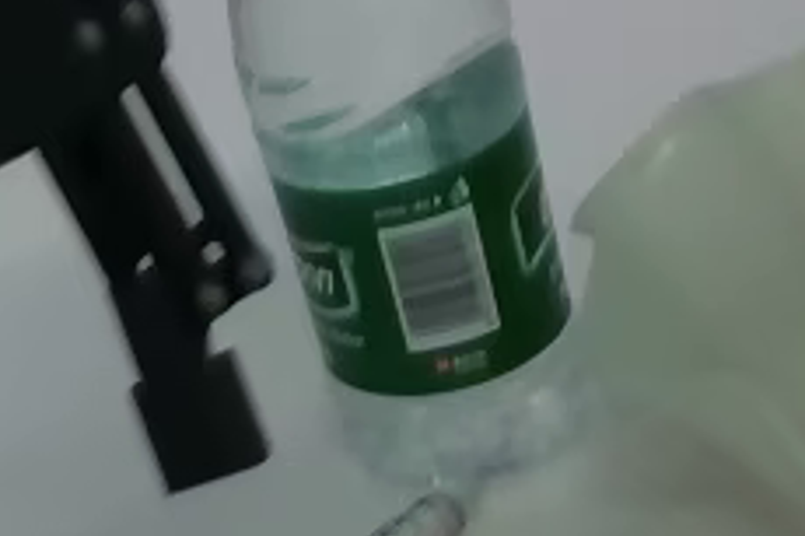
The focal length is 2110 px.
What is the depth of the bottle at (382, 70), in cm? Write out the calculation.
Actual size: about 5.7 cm
Edges: (246, 105), (511, 38)
Size in pixels = sqrt((511 - 246)^2 + (105 - 38)^2) = 273 px
Distance = focal length * actual size / size in pixels = 2110 * 5.7 / 273 = 44.1 cm
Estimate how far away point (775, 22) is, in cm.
65.3
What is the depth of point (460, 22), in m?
0.43
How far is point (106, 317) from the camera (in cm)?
60.3
